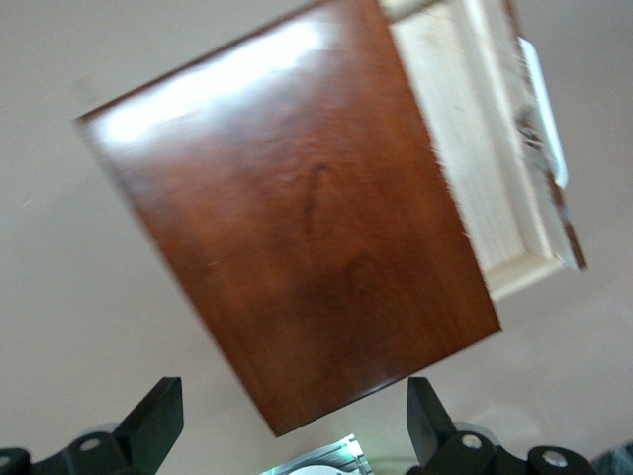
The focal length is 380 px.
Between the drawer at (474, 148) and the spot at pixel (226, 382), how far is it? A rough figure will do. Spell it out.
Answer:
forty-eight centimetres
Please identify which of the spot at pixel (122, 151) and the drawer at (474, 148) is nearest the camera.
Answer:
the spot at pixel (122, 151)
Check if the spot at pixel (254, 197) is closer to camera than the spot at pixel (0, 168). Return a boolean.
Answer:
true
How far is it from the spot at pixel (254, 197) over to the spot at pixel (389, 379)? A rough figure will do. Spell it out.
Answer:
twenty-two centimetres
